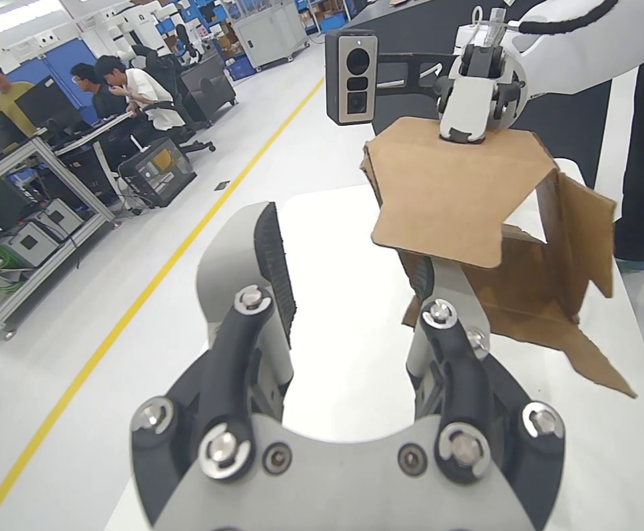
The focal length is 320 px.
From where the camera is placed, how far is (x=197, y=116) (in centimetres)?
385.2

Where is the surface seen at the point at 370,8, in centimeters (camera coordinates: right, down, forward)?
(16.2, -88.0, 98.5)

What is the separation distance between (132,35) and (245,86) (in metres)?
1.743

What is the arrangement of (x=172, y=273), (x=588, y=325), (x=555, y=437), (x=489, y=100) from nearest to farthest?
(x=555, y=437)
(x=489, y=100)
(x=588, y=325)
(x=172, y=273)

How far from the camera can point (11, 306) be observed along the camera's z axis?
2.259m

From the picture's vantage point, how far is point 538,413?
6.7 centimetres

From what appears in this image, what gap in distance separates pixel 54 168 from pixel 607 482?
3335 mm

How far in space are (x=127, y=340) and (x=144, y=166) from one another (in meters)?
1.561

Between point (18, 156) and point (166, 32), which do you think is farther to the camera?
point (166, 32)

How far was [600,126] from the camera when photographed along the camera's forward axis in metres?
0.826

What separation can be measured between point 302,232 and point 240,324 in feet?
1.882

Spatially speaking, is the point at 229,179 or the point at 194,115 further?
the point at 194,115

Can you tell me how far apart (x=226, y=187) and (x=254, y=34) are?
3704 millimetres

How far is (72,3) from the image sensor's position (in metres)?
4.856

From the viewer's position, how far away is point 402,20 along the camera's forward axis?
808mm

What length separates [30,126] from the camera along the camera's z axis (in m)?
2.497

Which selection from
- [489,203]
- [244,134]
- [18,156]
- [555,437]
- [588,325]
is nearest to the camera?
[555,437]

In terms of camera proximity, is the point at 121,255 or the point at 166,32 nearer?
the point at 121,255

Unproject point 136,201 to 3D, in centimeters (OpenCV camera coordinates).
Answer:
(-164.7, -56.3, 286.7)

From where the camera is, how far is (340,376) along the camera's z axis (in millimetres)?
423

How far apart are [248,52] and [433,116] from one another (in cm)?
516.6

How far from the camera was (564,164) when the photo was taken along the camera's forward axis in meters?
0.485

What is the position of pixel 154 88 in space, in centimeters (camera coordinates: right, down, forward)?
(-151.1, -158.9, 278.2)
